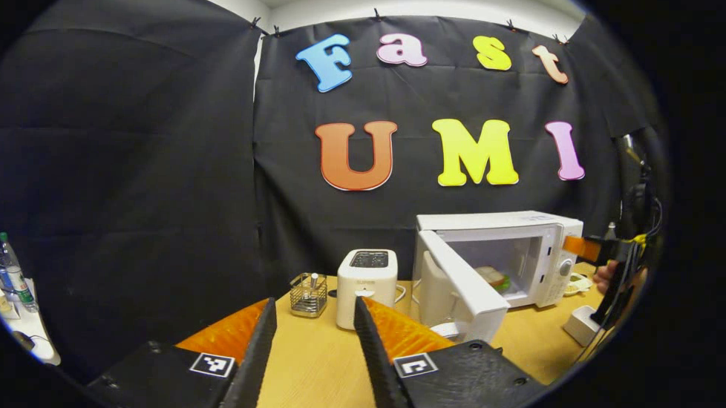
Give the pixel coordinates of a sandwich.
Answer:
(492, 278)

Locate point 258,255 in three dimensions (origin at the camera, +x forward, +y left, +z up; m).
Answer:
(0.852, 0.405, -0.237)

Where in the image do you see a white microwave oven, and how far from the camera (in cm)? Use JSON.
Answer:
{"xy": [517, 231], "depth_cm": 41.8}

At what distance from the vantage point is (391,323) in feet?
0.373

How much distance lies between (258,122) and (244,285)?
0.768m

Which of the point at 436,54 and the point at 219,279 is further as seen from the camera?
the point at 436,54

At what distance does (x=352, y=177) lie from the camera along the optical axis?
0.877 metres

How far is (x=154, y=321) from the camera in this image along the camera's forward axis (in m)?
0.427

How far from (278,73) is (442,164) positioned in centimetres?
83.9

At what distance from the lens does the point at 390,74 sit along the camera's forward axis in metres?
0.865

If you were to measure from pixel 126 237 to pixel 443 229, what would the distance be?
31.62 inches

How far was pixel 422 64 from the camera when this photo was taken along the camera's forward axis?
0.847 metres

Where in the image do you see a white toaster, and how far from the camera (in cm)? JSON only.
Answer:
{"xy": [365, 277], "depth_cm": 43.4}

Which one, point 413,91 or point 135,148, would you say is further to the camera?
point 413,91

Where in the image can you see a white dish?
[580,324]

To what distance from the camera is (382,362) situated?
7.6 centimetres

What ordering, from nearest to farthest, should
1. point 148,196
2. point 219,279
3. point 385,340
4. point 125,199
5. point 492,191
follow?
point 385,340, point 125,199, point 148,196, point 219,279, point 492,191

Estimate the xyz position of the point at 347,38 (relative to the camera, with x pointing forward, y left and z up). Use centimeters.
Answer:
(86.9, 3.2, 89.1)

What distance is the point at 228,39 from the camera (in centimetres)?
65.1

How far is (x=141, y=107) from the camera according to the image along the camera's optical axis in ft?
1.344

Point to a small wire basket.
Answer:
[308,294]

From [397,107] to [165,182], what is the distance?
2.897 feet
